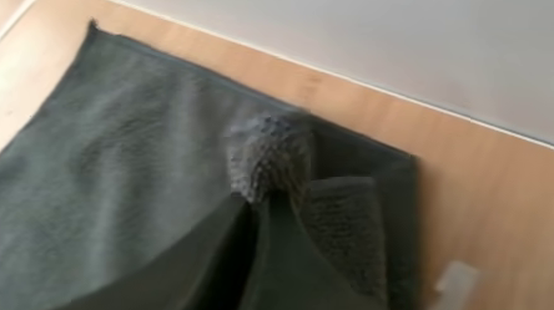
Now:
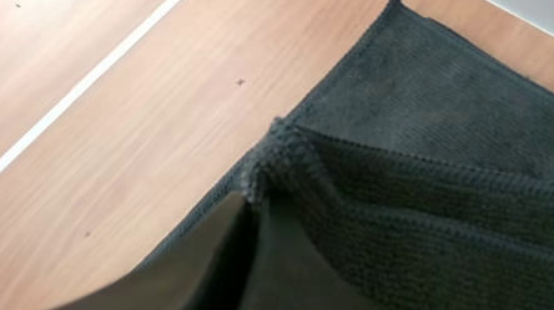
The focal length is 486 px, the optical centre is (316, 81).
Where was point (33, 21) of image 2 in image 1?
out of view
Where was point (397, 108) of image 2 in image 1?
[100, 95]
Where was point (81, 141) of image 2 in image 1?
out of view
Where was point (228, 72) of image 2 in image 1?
[1, 111]
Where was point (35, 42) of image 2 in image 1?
out of view
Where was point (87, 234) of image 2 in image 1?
out of view
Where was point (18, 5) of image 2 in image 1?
out of view
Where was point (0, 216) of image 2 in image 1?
out of view
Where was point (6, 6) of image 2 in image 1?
out of view
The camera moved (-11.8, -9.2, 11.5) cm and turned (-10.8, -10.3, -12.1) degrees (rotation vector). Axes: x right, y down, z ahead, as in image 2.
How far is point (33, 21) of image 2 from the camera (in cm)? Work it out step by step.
In image 1: out of view, so can't triangulate
Depth by eye ≈ 45.9 cm
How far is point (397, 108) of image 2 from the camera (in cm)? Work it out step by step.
In image 1: (100, 95)
Lens distortion: small
Without the rotation = (100, 95) rotated by (10.8, 10.3, 12.1) degrees = (206, -30)
Shift in x = 206 - 397 = -191 px
Pixels from centre = 206 - 316 = -110 px
Depth = (focal length * move right - pixels from centre * move ahead) / shift = (486 * (-11.8) - (-110) * 11.5) / (-191) = (-5734.8 - (-1265)) / (-191) = -4469.8 / (-191) = 23.4 cm
